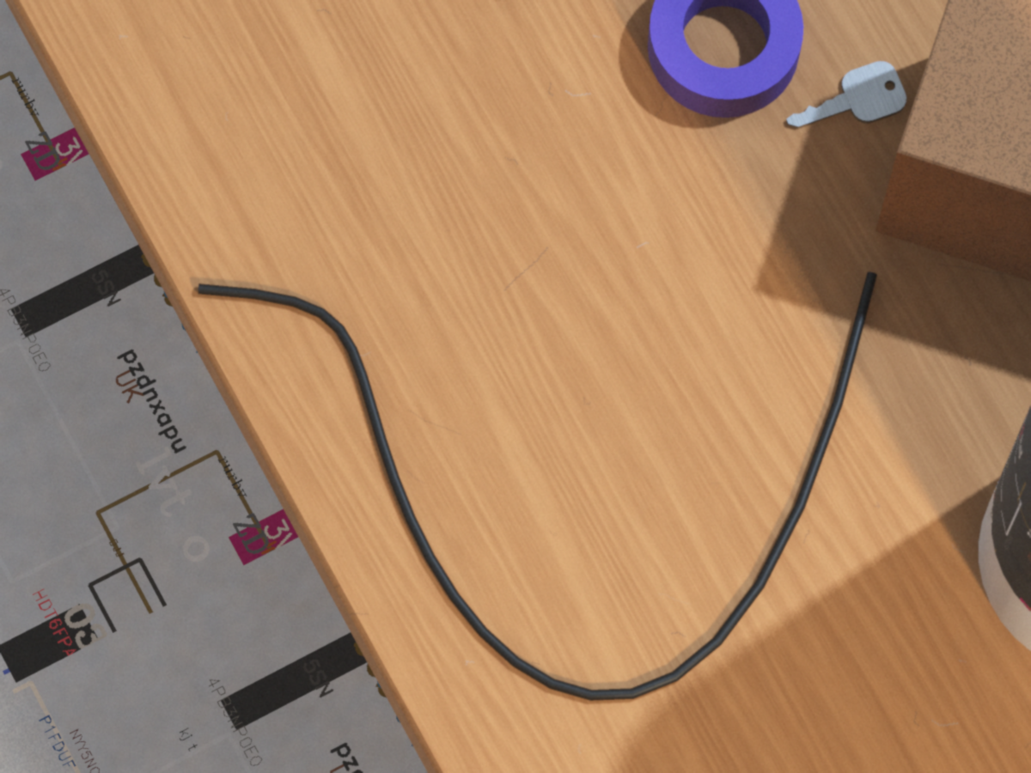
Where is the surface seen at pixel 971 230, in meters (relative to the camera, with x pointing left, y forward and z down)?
(-0.163, 1.617, -0.056)

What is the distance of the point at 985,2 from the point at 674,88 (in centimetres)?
12.9

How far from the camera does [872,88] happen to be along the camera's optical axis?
5.459 ft

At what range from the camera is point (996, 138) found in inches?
61.84

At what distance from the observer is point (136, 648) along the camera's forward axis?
2240mm

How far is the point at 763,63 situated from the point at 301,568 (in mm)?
669

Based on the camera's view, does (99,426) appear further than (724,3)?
Yes

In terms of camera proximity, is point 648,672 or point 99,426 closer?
point 648,672

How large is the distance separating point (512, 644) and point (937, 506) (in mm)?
161

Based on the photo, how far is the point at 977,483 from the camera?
162.3cm

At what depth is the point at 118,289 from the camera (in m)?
2.295

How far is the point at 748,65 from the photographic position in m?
1.648

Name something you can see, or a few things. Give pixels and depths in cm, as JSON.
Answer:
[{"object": "key", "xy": [860, 97], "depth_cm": 166.3}]

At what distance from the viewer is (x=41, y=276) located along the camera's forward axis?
229.7 centimetres

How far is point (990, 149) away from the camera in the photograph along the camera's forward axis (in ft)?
5.149

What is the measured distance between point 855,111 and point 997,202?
97 millimetres

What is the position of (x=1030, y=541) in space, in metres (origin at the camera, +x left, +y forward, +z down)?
(-0.173, 1.514, 0.052)
